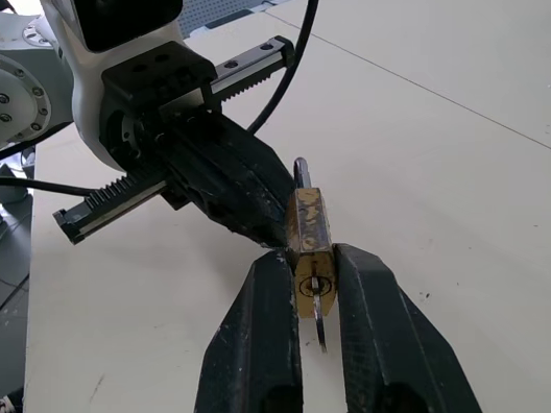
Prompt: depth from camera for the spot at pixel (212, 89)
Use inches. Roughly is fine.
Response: Roughly 7 in.

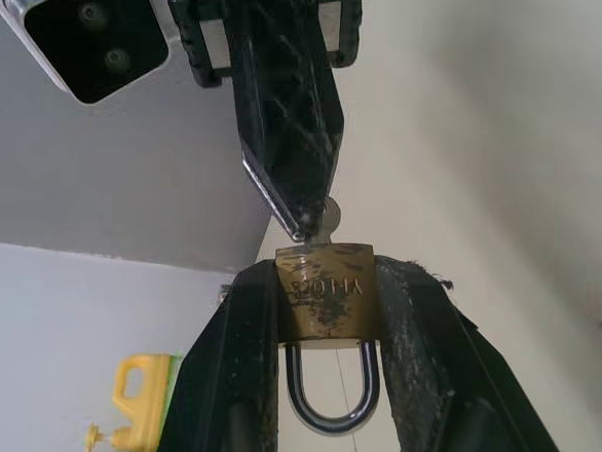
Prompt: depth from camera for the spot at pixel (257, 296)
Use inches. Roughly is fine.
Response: Roughly 3 in.

